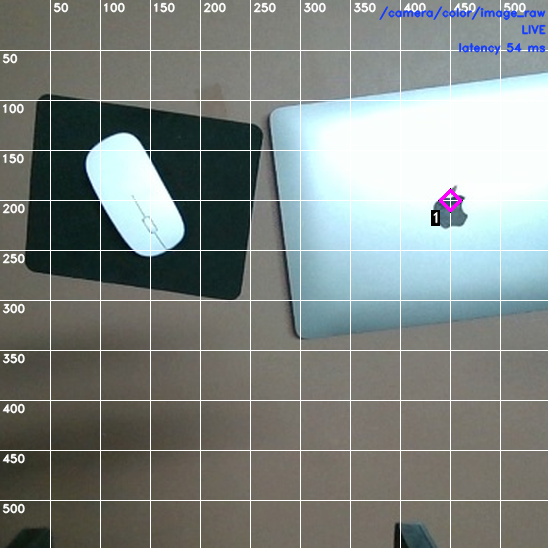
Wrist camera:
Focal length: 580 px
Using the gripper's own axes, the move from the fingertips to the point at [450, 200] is 0.18 meters right, 0.14 meters up and 0.37 meters forward.
